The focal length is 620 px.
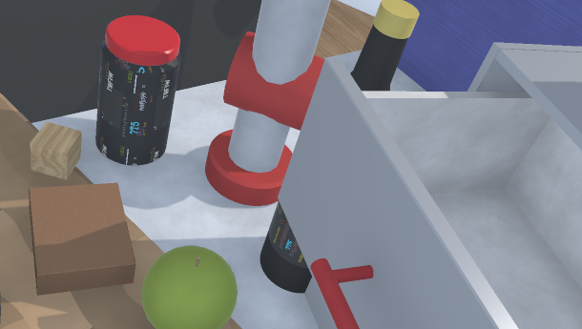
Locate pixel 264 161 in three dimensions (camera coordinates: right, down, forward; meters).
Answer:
(-0.029, -0.003, 0.675)

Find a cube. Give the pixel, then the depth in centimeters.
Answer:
(55, 150), 62.7 centimeters

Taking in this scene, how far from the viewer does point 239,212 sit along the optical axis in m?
0.682

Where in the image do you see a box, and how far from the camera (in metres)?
(79,237), 0.565 metres

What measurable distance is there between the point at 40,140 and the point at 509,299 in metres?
0.469

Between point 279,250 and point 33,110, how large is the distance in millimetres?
591

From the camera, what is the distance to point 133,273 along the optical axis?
56.8 cm

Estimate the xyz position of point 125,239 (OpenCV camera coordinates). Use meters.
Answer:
(-0.154, 0.070, 0.576)

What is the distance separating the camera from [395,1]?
462 millimetres

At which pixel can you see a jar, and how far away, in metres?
[136, 89], 0.617 metres

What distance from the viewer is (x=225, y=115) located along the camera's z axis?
0.802 metres

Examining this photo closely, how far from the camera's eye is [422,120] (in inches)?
18.38

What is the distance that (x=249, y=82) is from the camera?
60.5 cm

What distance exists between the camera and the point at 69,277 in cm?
54.1

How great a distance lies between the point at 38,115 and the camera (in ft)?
3.312
